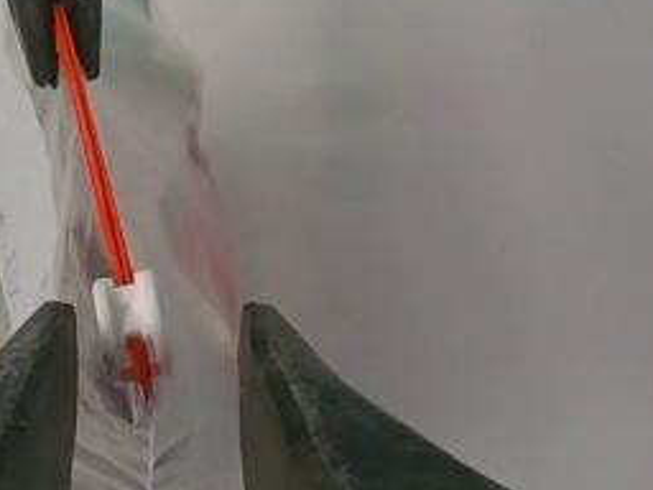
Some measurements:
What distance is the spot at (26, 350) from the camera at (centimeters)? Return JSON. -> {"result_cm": 11.8}
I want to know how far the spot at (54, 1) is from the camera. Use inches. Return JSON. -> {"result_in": 6.8}
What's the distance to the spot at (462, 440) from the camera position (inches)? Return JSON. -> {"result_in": 17.4}
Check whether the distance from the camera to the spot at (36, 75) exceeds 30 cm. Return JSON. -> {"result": false}
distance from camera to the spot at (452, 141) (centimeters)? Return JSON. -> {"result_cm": 48.5}
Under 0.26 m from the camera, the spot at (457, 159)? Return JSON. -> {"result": false}
